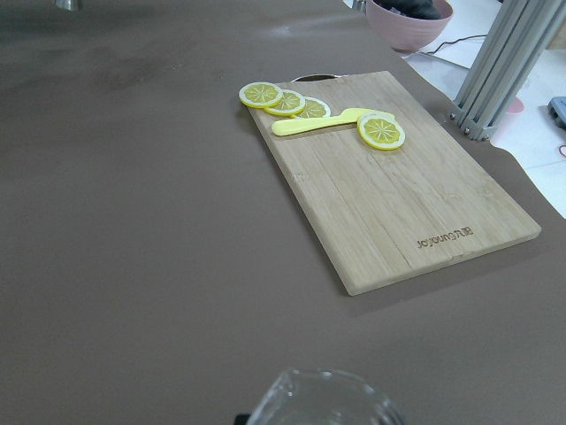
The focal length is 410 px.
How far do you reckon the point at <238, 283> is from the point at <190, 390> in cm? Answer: 10.0 cm
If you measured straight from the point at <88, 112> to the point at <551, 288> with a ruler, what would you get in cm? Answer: 56.0 cm
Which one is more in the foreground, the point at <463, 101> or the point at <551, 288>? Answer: the point at <551, 288>
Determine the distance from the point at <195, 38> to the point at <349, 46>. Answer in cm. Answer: 26.2 cm
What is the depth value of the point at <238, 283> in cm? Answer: 37.4 cm
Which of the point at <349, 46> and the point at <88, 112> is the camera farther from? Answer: the point at <349, 46>
